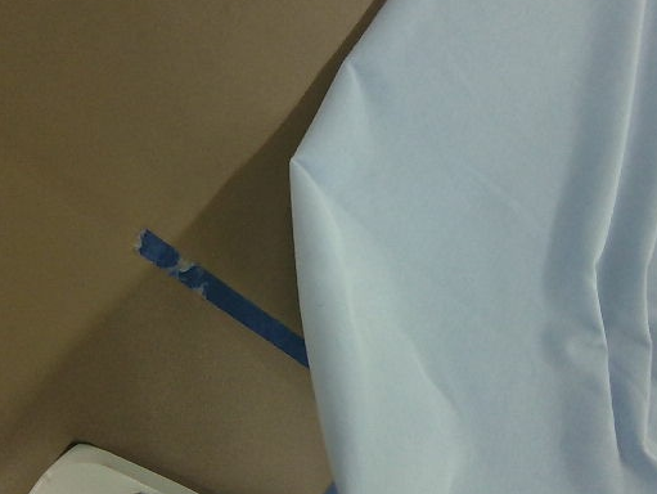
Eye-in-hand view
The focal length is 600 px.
Q: how far away is pixel (247, 170) from the camera in this shot
In centimetres, please. Number only.
A: 24.8
Q: distance pixel (513, 364) and pixel (599, 17)
In centimetres, please. Number only.
A: 18.4
Q: How far back from the lens is pixel (57, 475)? In centimetres, please. Number only.
A: 23.4
Q: What depth does the camera see pixel (499, 64) at? In centimetres, please. Number only.
A: 28.5
